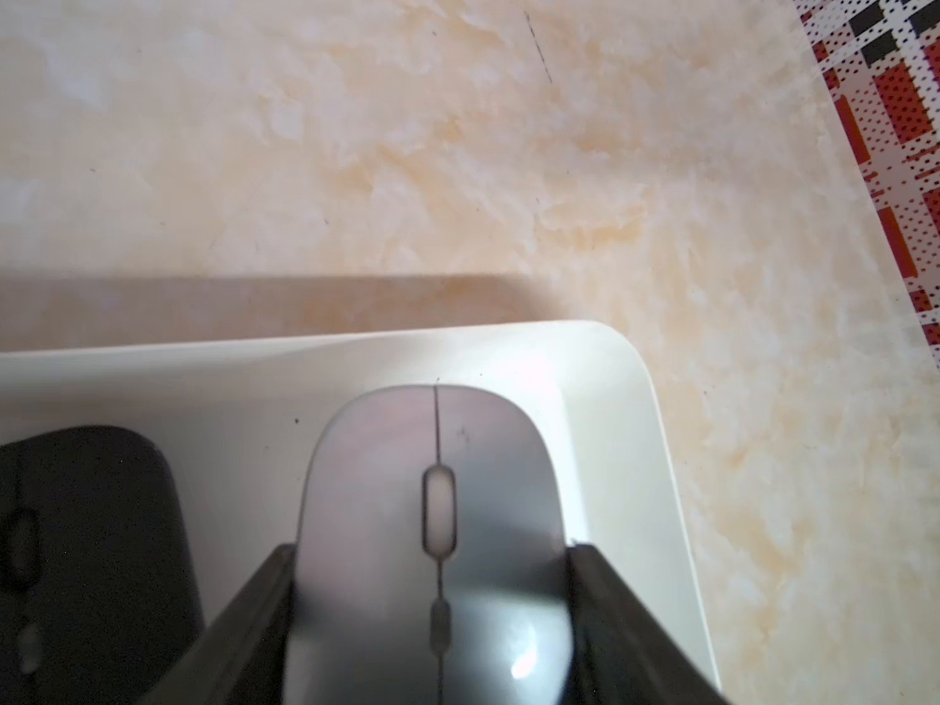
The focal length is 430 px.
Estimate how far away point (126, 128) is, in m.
0.142
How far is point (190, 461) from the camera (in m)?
0.126
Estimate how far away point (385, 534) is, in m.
0.084
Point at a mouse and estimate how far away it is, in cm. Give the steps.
Location: (431, 620)
Edges: (296, 549), (564, 549)
Apparent span = 564 − 296 = 268 px
Real span ≈ 5.3 cm
Distance from the camera = focal length × real span / apparent span = 430 × 5.3 / 268 = 8.5 cm
